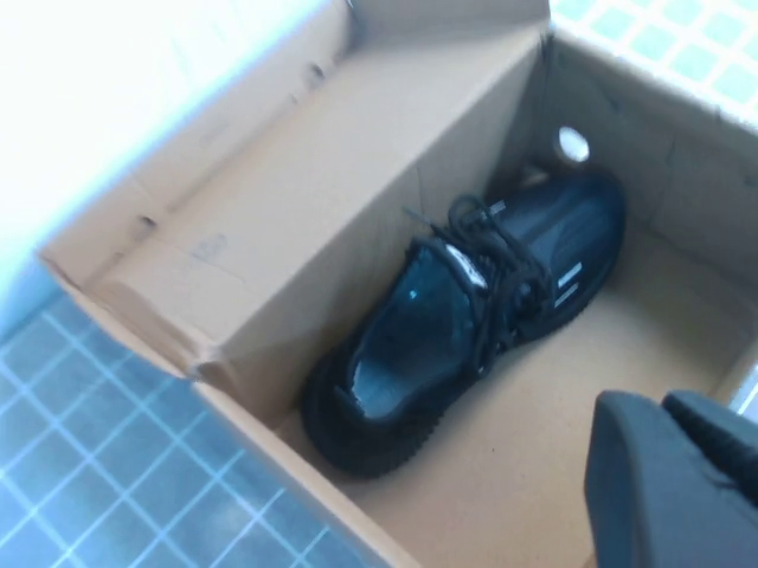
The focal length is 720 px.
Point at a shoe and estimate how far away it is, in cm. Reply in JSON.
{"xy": [474, 312], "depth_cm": 43.0}
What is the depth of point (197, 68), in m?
0.516
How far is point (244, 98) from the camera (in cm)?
53.0
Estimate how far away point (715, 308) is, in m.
0.494
